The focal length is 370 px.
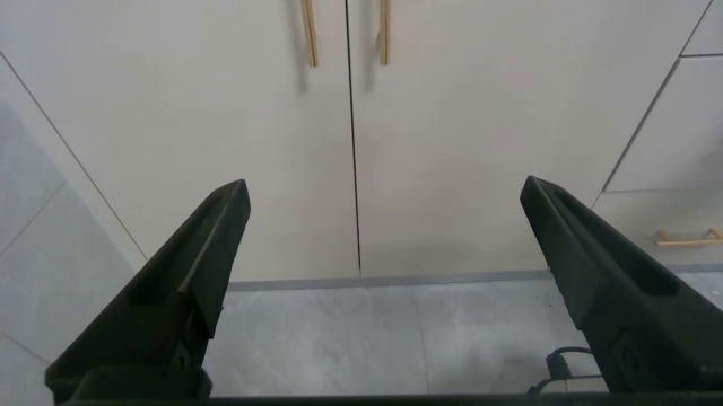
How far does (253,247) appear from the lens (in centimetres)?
67.8

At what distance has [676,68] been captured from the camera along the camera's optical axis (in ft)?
1.534

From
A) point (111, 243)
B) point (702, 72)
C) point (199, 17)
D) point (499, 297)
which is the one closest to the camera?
point (199, 17)

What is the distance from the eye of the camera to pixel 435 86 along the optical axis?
18.57 inches

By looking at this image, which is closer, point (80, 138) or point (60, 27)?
point (60, 27)

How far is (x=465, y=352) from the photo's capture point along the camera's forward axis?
0.750m

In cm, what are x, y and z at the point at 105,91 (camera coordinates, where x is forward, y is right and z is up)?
(46.4, -32.1, 14.1)

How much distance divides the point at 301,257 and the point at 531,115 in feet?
1.495

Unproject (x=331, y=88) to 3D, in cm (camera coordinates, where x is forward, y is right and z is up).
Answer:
(46.9, -3.7, 14.6)

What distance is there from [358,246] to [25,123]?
1.702 feet

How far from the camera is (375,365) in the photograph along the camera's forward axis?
0.738 meters

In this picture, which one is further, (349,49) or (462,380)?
(462,380)

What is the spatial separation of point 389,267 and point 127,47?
0.544 m

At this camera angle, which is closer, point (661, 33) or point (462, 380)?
point (661, 33)

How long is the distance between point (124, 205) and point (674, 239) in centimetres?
98.7

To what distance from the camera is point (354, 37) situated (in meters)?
0.426

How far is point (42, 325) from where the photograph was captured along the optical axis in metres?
0.522

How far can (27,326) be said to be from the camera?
0.501m

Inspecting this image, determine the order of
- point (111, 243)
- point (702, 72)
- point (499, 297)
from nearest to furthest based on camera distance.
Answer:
point (702, 72) < point (111, 243) < point (499, 297)

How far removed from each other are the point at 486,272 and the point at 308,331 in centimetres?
39.2

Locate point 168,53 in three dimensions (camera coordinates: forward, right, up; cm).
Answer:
(43.3, -22.4, 17.6)

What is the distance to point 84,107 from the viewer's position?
0.480m

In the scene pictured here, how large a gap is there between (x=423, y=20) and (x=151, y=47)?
1.026 feet
